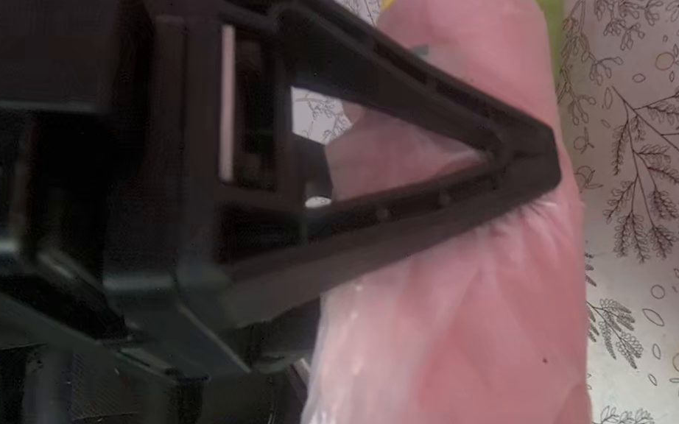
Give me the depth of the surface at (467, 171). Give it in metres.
about 0.101 metres

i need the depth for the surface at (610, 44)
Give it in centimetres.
about 25.3 centimetres

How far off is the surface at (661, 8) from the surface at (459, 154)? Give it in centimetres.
about 20.8 centimetres

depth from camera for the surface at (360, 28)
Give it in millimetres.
about 104 millimetres

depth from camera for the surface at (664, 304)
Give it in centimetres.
about 19.7 centimetres

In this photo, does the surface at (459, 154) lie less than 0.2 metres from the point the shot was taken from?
yes

